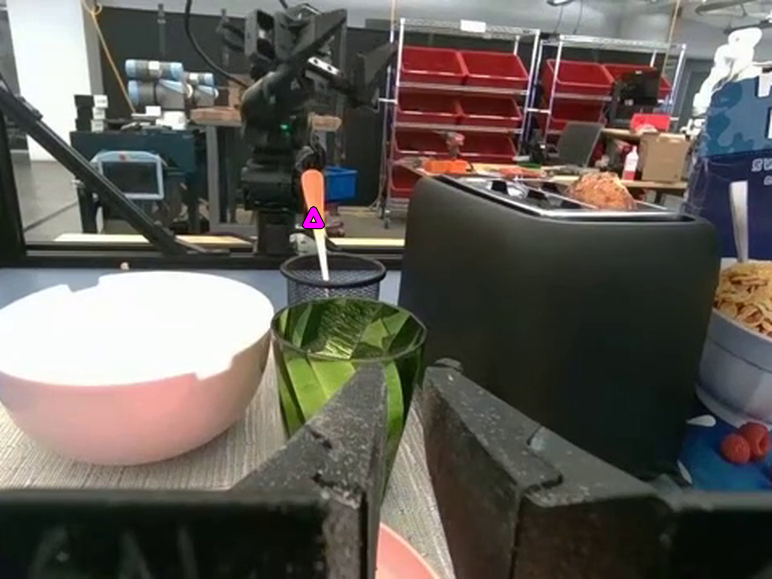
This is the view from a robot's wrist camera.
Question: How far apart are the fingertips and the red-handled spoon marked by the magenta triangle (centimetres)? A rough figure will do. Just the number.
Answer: 38

